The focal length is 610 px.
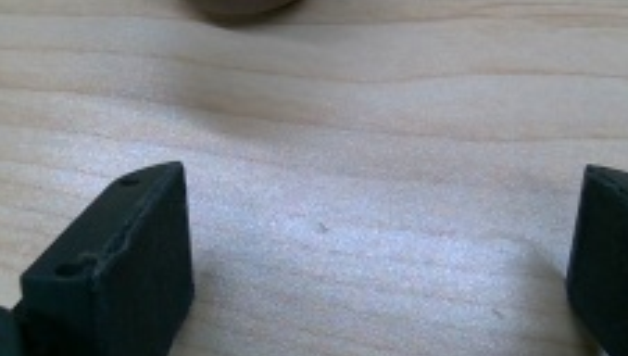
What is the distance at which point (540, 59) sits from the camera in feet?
0.422

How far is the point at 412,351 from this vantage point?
9.9 cm

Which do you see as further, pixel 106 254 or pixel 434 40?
pixel 434 40

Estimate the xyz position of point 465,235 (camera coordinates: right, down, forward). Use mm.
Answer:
(28, 10, 109)

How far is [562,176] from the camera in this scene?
0.115m

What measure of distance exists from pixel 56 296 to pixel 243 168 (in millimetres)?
58

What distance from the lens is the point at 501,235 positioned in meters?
0.109

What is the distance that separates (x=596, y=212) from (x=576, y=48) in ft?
0.194

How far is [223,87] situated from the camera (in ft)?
0.415

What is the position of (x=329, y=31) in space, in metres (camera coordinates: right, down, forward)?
(0.004, -0.032, 0.133)

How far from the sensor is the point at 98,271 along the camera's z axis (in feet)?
0.206

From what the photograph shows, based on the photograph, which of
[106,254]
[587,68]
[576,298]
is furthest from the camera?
[587,68]

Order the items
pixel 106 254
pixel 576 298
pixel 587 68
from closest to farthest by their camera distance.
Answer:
pixel 106 254, pixel 576 298, pixel 587 68

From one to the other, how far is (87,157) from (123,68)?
0.073 feet

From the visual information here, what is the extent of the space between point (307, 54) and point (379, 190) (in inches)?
1.42

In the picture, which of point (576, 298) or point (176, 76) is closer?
point (576, 298)

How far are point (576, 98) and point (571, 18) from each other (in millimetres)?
23

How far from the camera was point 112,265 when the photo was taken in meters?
0.065

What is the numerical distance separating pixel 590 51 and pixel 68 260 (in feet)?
0.372

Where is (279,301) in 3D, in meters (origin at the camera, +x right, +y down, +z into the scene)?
(-0.006, 0.021, 0.104)

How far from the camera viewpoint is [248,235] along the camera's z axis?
0.110 m

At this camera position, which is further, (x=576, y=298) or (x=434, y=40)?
(x=434, y=40)

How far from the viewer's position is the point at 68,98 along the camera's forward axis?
126mm
